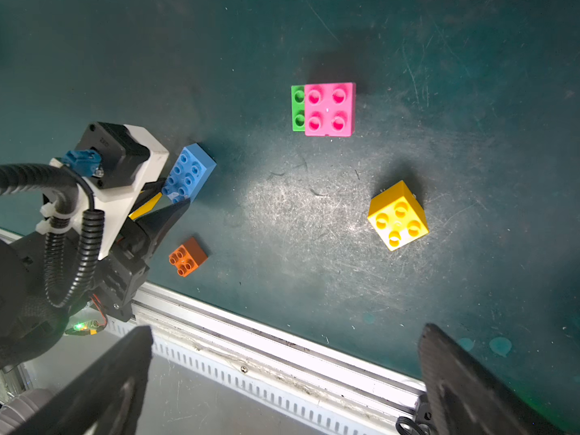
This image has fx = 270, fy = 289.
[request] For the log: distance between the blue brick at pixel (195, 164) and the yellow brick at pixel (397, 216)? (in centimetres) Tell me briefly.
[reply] Somewhere around 19.3 cm.
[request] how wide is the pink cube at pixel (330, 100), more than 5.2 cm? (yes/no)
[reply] no
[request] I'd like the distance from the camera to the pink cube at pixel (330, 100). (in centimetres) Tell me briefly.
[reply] 17.9 cm.
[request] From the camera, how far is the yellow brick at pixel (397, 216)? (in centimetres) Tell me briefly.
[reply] Somewhere near 20.1 cm.
